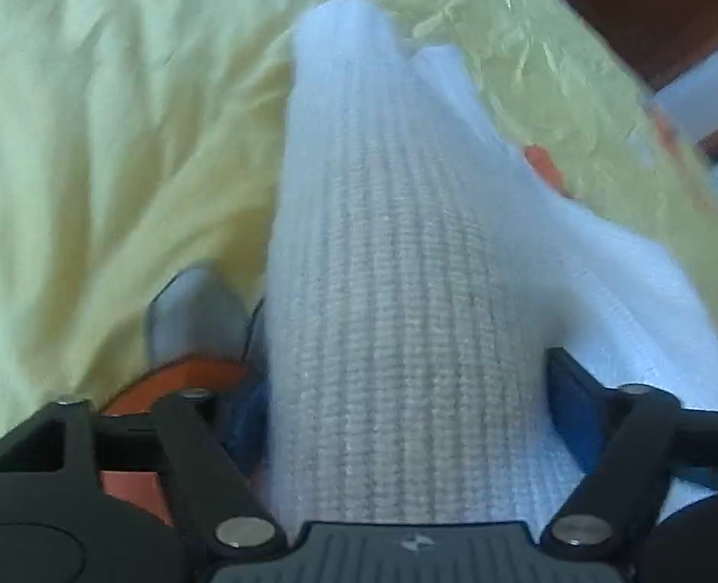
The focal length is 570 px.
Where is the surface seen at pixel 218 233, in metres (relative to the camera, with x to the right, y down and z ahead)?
(-0.042, -0.017, 0.166)

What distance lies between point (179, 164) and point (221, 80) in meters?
0.04

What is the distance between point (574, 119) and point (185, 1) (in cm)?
32.6

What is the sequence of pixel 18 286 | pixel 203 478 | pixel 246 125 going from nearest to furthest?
1. pixel 203 478
2. pixel 18 286
3. pixel 246 125

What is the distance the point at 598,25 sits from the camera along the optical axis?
2.12m

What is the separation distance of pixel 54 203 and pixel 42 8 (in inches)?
2.80

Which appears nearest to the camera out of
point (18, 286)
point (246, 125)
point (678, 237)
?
point (18, 286)

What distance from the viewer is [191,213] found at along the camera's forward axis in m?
0.16

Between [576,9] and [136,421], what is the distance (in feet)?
8.20

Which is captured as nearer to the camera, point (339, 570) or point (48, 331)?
point (339, 570)

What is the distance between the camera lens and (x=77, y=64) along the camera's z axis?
15.4 cm

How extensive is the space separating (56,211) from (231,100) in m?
0.08

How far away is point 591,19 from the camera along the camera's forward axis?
209.7 cm

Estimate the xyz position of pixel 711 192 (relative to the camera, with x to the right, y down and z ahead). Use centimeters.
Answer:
(49.0, -12.8, 68.3)

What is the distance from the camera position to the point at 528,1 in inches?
18.67

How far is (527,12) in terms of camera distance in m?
0.45

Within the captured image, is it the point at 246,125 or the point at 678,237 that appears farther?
the point at 678,237

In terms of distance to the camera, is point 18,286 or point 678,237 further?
point 678,237

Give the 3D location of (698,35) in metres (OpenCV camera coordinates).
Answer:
(1.508, -1.118, 2.045)

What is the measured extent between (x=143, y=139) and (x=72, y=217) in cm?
3.8

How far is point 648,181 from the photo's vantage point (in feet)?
1.59

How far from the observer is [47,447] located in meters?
0.09

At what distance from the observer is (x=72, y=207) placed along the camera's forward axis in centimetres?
14.0
